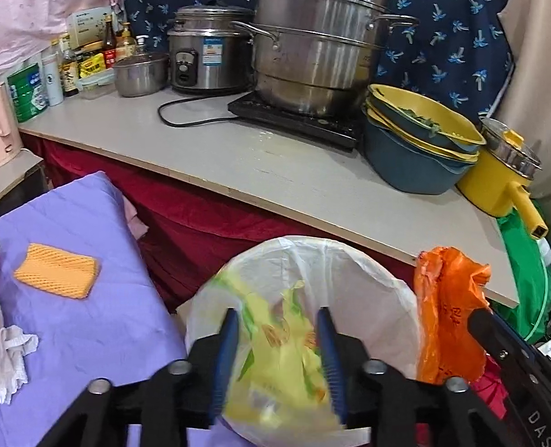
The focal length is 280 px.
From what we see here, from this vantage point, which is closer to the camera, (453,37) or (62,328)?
(62,328)

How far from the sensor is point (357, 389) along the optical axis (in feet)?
0.221

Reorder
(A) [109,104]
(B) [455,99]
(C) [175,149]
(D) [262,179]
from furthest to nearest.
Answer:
(A) [109,104]
(B) [455,99]
(C) [175,149]
(D) [262,179]

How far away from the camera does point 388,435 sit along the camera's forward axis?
4.5cm

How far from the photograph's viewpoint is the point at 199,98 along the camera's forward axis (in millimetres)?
682

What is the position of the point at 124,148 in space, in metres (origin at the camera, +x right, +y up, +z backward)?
(-0.287, 0.149, -0.464)

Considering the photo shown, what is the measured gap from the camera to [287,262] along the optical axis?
0.366 metres

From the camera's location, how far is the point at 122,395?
0.201 ft

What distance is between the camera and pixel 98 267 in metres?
0.301

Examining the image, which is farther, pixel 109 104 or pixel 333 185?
pixel 109 104

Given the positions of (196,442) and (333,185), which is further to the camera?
(333,185)

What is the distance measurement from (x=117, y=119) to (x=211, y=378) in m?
0.688

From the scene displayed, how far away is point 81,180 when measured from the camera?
1.423 ft

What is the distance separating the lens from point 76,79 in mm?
720

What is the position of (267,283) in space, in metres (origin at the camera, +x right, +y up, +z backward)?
(-0.011, -0.082, -0.374)

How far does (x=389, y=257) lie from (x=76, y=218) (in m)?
0.478

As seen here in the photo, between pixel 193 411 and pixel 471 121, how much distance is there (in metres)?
0.796

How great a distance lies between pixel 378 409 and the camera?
2.24 inches

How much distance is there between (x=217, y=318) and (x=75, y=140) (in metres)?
0.540

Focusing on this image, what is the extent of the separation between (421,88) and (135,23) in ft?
3.688

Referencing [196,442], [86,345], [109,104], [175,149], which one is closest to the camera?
[196,442]

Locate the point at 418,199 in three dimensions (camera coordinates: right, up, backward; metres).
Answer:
(0.255, 0.046, -0.449)

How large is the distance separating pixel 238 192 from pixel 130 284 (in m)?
0.196
